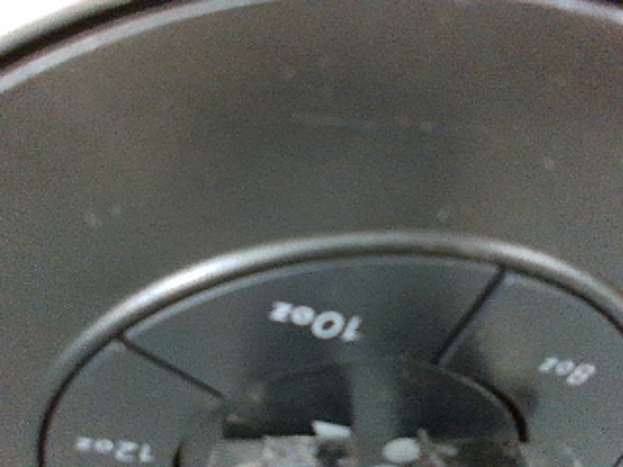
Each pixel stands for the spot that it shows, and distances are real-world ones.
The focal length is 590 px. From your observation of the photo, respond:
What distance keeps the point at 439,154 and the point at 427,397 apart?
0.029 m

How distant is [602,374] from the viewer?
60 mm

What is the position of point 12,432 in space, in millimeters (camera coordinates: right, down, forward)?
(-30, 19, 58)

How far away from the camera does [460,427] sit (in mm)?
65

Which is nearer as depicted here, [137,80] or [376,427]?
[137,80]

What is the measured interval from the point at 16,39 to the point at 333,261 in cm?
2.6

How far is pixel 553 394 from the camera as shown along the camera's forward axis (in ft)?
0.202

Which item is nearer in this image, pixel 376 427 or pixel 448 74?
pixel 448 74

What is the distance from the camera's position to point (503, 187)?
0.147 feet

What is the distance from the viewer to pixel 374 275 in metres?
0.049

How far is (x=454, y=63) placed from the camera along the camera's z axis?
0.038 metres

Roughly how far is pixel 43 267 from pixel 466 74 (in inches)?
1.33

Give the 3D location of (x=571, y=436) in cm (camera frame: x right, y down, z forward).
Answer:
(2.8, 2.3, 6.7)

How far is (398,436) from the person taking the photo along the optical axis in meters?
0.065

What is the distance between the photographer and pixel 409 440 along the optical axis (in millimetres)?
66

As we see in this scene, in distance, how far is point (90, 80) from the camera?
1.45 inches

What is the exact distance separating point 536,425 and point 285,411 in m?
0.027

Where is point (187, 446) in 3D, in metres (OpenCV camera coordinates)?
(-0.014, 0.022, 0.062)

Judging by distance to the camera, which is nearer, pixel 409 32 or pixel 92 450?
pixel 409 32

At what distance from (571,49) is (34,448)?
0.195ft
